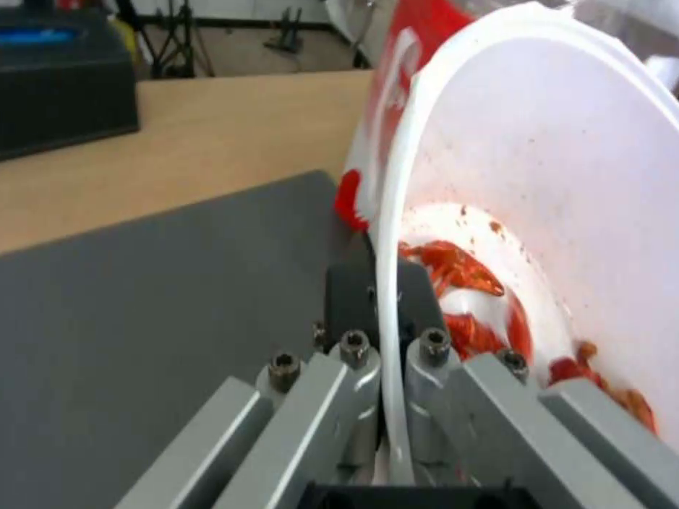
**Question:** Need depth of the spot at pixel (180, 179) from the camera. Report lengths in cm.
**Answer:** Depth: 51.0 cm.

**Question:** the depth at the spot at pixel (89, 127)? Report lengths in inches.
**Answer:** Estimated at 18.7 in.

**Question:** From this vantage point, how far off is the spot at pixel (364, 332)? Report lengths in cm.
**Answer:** About 10.6 cm.

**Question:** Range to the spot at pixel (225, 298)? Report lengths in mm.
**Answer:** That's 417 mm.

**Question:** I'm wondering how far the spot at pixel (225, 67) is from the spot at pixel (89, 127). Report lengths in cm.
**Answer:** Roughly 220.5 cm.

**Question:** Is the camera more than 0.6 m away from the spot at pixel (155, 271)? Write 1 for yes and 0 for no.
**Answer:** 0

